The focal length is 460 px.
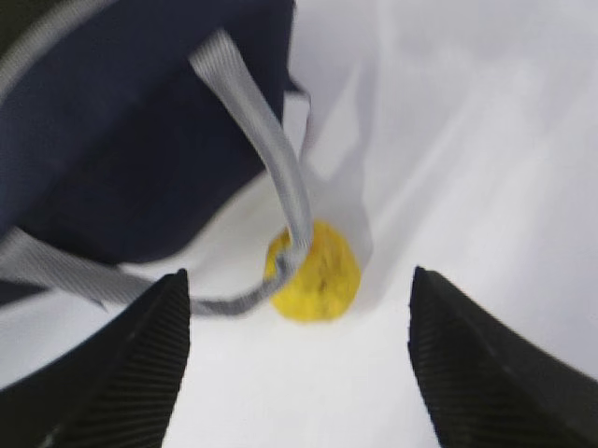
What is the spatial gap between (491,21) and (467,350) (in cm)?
44.4

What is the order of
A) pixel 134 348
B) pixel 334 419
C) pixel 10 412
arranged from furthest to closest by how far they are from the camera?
1. pixel 334 419
2. pixel 134 348
3. pixel 10 412

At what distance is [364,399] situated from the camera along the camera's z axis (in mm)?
365

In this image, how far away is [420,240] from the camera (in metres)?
0.395

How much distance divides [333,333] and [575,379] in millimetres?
327

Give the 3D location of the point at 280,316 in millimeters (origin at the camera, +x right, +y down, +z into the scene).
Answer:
(-18, 98, 408)

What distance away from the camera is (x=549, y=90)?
40.6 centimetres

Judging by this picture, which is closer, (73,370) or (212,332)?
(73,370)

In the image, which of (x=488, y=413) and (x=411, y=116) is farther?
(x=411, y=116)

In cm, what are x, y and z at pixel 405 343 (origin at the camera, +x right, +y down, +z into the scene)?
(8.3, 11.0, 36.9)

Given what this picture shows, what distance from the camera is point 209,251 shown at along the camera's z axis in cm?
44.9

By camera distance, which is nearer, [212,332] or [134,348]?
[134,348]

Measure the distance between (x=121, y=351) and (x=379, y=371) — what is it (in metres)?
0.320

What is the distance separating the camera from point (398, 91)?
45.4cm

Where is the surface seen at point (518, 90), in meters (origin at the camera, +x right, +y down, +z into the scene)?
(0.196, -0.105, 0.417)

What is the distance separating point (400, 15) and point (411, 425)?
391mm

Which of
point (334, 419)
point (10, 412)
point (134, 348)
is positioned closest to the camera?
point (10, 412)

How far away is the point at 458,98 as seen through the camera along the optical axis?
16.99 inches

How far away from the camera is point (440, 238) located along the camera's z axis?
39.1 cm

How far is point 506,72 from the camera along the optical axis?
426mm

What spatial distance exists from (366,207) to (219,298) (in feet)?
0.532

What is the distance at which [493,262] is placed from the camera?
0.369 metres
